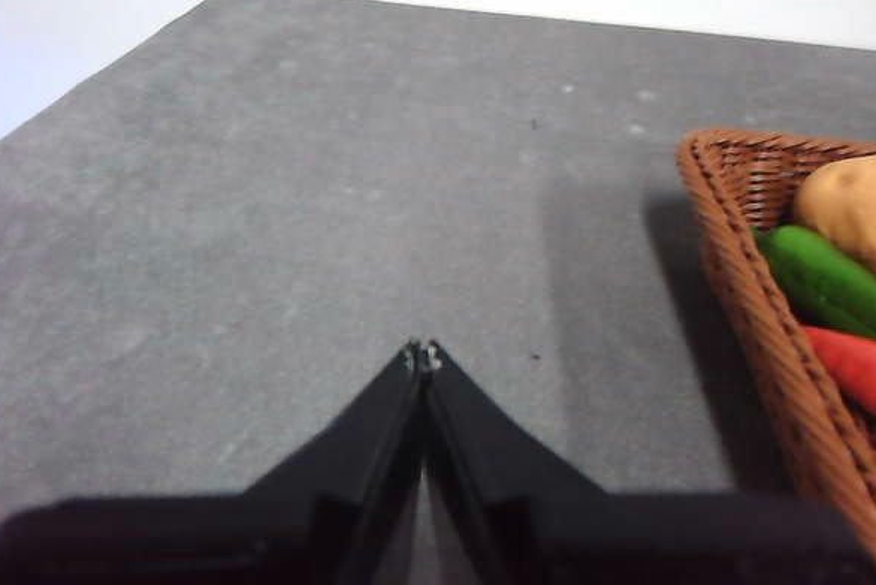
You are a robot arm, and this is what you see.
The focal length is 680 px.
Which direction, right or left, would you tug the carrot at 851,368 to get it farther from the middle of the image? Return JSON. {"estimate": "right"}
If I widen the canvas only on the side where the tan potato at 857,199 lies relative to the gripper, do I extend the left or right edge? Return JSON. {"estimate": "right"}
